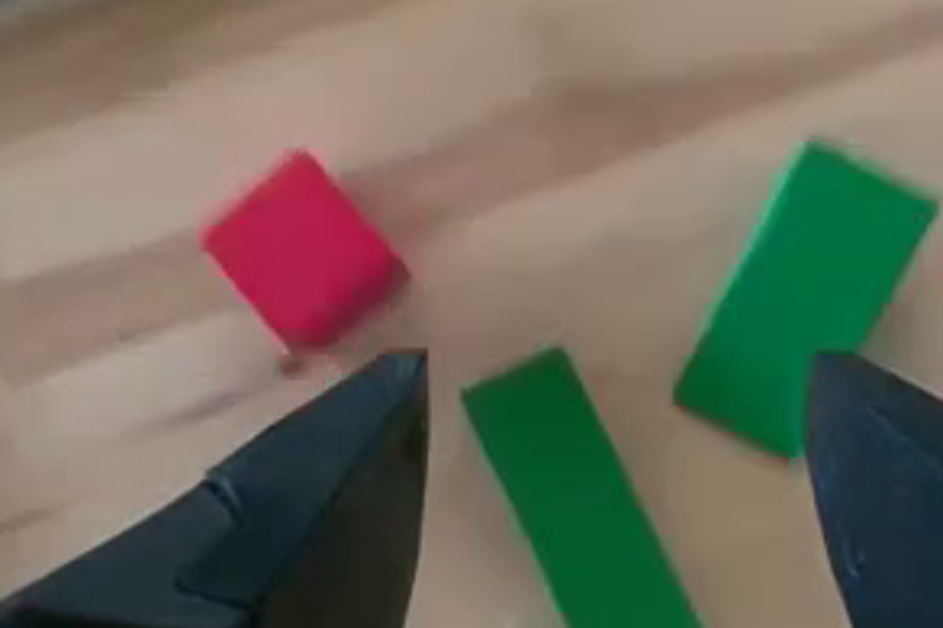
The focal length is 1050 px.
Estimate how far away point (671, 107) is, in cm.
24.4
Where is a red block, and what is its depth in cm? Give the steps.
Pixel: (307, 259)
Edges: (252, 302), (359, 209)
Size in pixels = sqrt((359 - 252)^2 + (302 - 209)^2) = 142 px
Real size ≈ 2.9 cm
Distance = focal length * real size / size in pixels = 1050 * 2.9 / 142 = 21.4 cm
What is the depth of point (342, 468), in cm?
7.6
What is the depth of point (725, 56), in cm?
24.5
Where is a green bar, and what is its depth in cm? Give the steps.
Pixel: (629, 613)
Edges: (542, 562), (644, 513)
Size in pixels = sqrt((644 - 542)^2 + (562 - 513)^2) = 113 px
Real size ≈ 2.4 cm
Distance = focal length * real size / size in pixels = 1050 * 2.4 / 113 = 22.3 cm
